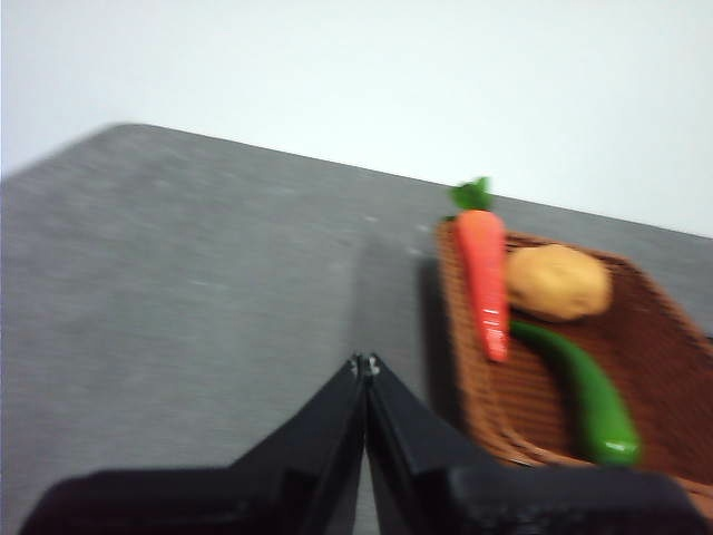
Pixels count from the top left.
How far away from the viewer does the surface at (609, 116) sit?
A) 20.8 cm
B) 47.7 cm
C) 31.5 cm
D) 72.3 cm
D
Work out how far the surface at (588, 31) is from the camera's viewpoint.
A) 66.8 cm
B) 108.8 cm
A
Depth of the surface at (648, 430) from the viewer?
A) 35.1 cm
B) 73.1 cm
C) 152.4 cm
A
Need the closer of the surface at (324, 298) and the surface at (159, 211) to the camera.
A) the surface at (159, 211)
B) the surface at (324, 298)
B
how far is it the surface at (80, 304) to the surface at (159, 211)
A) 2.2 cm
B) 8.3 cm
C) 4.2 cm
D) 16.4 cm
D
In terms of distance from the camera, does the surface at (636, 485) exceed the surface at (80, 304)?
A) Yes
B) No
B
